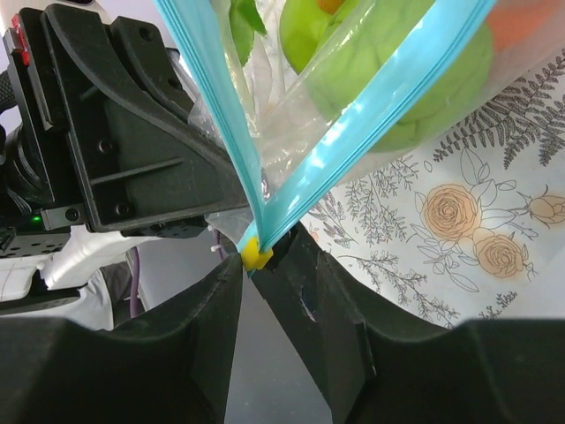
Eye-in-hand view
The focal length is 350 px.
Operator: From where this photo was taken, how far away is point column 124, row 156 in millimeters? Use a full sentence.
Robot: Point column 124, row 156 lies at roughly 159 millimetres from the camera.
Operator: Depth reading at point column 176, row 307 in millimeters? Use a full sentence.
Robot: Looking through the camera, point column 176, row 307 is about 87 millimetres away.
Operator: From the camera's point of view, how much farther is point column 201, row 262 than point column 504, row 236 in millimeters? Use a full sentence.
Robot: The offset in depth of point column 201, row 262 relative to point column 504, row 236 is 340 millimetres.
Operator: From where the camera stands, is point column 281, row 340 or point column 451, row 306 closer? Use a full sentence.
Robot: Depth-wise, of point column 281, row 340 and point column 451, row 306, the nearer is point column 451, row 306.
